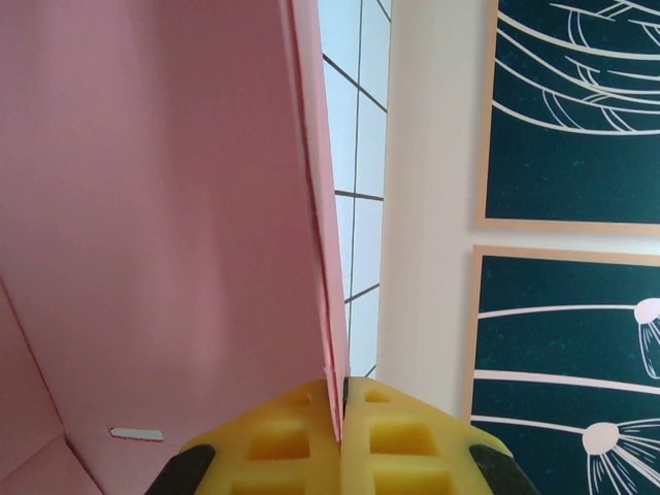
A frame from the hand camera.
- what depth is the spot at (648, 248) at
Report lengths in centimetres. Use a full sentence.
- From the viewpoint of this photo, the spot at (648, 248) is 41.4 cm away.
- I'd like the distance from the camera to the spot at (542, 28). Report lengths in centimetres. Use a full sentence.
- The spot at (542, 28) is at a depth of 43.5 cm.
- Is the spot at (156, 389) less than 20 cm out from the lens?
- yes
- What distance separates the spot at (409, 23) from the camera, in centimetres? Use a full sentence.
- The distance from the camera to the spot at (409, 23) is 48.2 cm.
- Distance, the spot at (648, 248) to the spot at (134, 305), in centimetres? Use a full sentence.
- The actual distance between the spot at (648, 248) and the spot at (134, 305) is close to 47.9 cm.
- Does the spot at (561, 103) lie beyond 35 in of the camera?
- no
